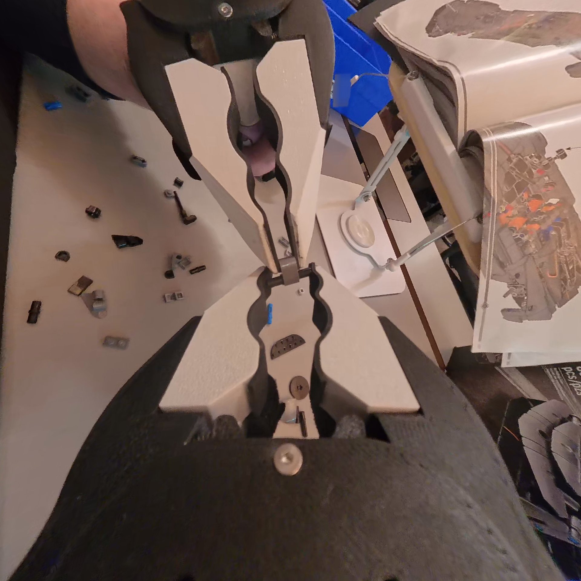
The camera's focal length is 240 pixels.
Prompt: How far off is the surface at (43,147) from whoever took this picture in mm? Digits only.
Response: 221

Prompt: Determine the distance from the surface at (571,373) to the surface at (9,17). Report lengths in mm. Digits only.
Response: 629

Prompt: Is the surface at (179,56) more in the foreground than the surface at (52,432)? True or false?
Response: true

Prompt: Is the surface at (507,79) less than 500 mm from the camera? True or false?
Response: true

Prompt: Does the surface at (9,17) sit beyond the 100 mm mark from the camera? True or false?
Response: true

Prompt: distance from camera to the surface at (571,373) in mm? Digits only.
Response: 291

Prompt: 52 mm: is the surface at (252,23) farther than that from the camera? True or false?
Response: true

